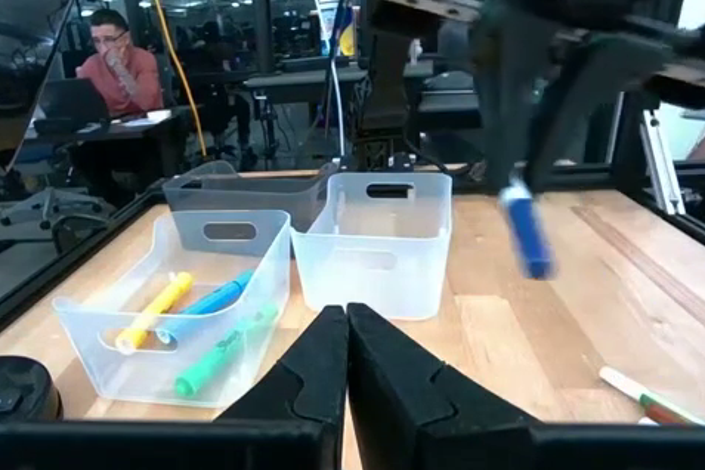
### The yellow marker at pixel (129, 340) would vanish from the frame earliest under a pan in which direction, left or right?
Right

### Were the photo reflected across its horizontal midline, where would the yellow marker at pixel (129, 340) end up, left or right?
Left

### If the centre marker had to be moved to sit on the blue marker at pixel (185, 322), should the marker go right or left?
Left

